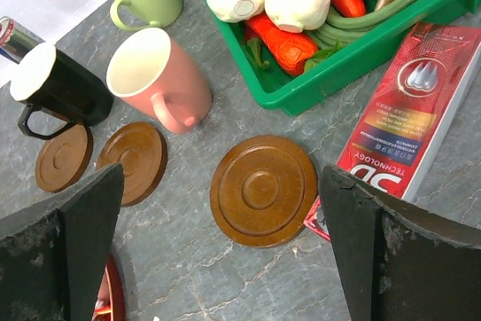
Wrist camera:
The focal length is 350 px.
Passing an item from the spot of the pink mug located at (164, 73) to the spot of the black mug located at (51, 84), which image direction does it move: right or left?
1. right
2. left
2. left
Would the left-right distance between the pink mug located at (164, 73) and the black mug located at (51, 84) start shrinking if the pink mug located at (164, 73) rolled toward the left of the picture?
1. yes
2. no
1. yes
